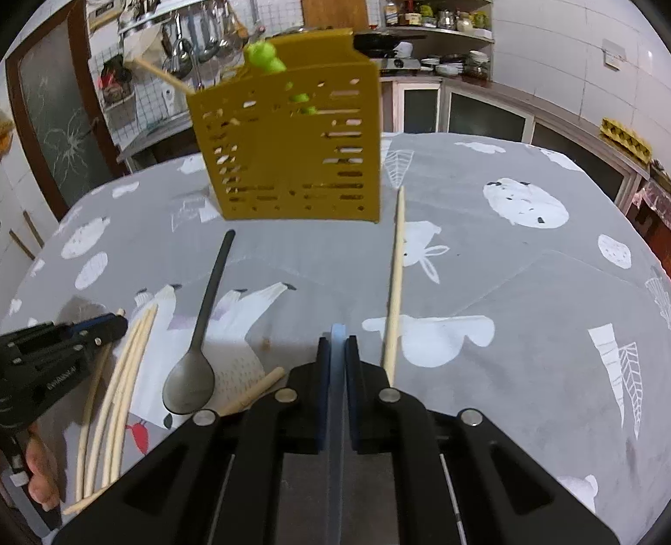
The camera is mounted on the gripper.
1. Depth of the surface at (213, 486) from the viewer, in centimetres?
4.4
2. Hey, which is nearer the camera, the green utensil @ (263, 54) or the yellow slotted utensil holder @ (291, 150)?
green utensil
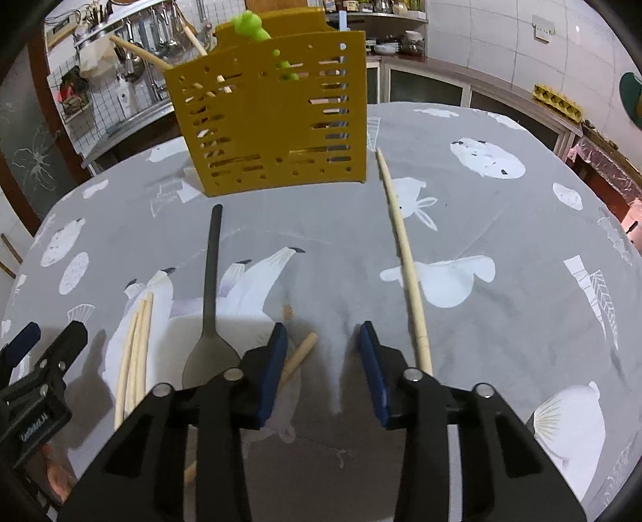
3. Depth of the short wooden stick @ (299, 355) from the viewer, in centimetres?
11.7
4. Hey, which is nearer the camera, the surface at (389, 410) or the surface at (489, 132)?
surface at (389, 410)
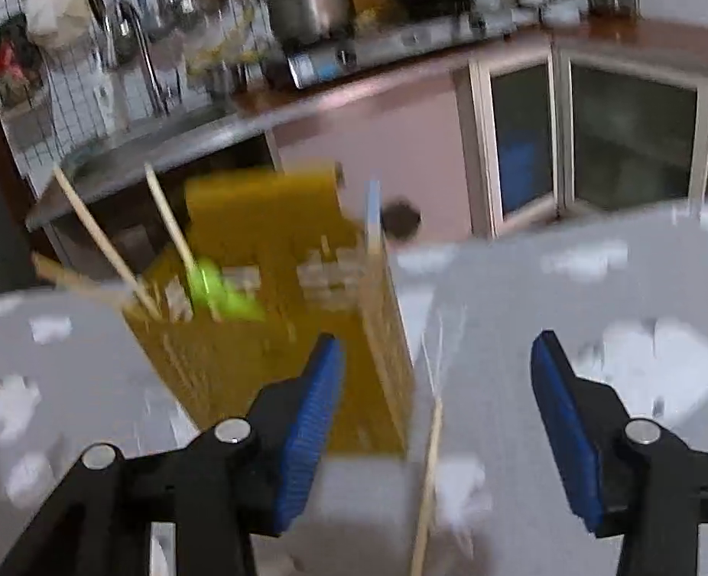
5. Depth of the surface at (275, 327) from the viewer, in centimetres?
23.2
6. Hey, which is nearer the camera, the surface at (412, 36) or the loose chopstick @ (420, 550)?
loose chopstick @ (420, 550)
